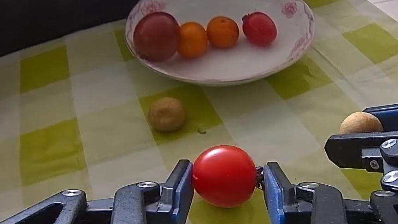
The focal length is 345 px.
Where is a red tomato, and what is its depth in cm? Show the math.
Position in the image: (224, 182)
Endpoints: (225, 145), (225, 208)
Apparent span = 208 - 145 = 63 px
True span ≈ 2.7 cm
Depth = focal length × true span / apparent span = 345 × 2.7 / 63 = 14.8 cm
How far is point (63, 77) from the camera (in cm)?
31.2
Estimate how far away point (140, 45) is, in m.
0.279
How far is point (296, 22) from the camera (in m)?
0.341
